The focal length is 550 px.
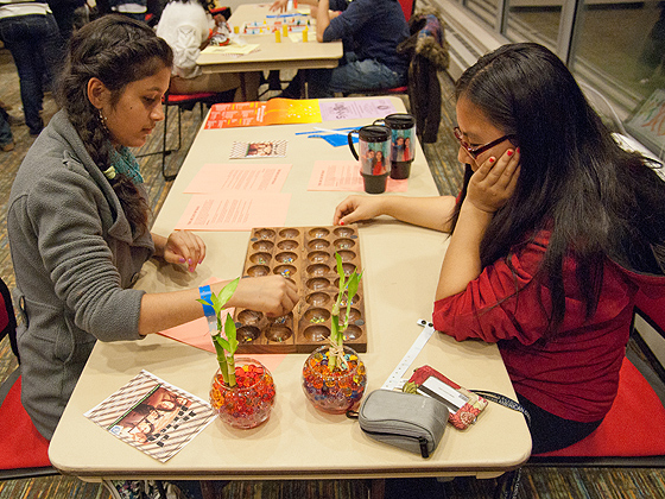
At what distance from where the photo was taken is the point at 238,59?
3.04m

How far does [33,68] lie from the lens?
3.91 metres

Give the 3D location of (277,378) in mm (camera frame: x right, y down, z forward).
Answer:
(-100, 233, 999)

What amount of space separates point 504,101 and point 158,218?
97 centimetres

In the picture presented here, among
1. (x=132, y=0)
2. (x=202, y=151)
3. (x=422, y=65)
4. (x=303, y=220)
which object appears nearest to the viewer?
(x=303, y=220)

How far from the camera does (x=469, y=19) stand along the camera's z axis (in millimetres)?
5393

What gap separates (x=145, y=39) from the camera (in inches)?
45.4

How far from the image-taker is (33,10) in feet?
11.9

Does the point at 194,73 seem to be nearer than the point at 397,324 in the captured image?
No

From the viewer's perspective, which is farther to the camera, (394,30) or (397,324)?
(394,30)

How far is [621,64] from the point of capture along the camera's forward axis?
3.99 m

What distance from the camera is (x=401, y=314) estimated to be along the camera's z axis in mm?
1151

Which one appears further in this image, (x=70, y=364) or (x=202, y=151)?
(x=202, y=151)

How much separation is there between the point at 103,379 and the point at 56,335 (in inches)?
8.5

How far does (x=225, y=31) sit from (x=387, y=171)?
7.76 ft

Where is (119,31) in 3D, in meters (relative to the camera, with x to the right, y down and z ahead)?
(-0.44, -0.45, 1.13)

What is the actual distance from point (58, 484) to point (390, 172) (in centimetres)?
139

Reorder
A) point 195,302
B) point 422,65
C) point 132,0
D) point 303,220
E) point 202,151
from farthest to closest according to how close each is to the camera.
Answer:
1. point 132,0
2. point 422,65
3. point 202,151
4. point 303,220
5. point 195,302

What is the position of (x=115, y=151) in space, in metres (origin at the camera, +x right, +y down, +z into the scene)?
(-0.48, -0.22, 1.23)

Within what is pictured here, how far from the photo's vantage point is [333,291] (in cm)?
115

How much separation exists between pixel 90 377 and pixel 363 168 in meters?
0.94

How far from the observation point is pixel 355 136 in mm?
2017

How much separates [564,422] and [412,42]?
2.59 m
